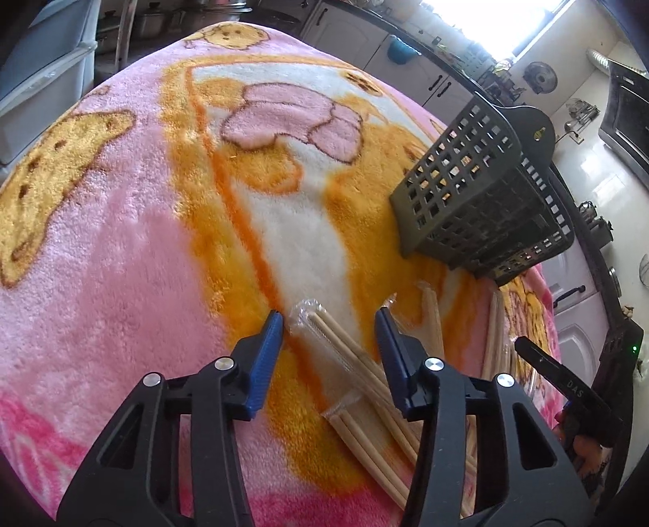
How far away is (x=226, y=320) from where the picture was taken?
0.354 ft

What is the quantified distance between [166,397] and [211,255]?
0.248ft

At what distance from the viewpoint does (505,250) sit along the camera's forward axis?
19.0 centimetres

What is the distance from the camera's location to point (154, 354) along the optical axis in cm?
8.5

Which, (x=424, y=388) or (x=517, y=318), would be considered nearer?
(x=424, y=388)

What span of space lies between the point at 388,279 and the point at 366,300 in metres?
0.027

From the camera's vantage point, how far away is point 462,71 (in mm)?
1228

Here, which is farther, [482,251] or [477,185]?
[482,251]

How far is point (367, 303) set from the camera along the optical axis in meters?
0.148

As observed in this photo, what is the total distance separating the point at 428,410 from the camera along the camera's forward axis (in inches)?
2.46

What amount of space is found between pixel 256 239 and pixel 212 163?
0.064m

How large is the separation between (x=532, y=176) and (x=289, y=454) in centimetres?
31.0

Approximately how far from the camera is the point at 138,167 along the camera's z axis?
118 mm

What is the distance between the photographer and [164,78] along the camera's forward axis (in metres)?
0.165

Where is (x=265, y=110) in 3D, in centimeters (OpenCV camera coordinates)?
(-5.4, -13.6, 19.8)

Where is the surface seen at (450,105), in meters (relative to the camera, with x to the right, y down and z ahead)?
(0.747, -0.903, 1.132)

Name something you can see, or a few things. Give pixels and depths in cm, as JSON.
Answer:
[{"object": "dark green utensil basket", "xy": [479, 195], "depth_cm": 12.9}, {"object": "pink blanket", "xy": [122, 264], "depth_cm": 9.3}]
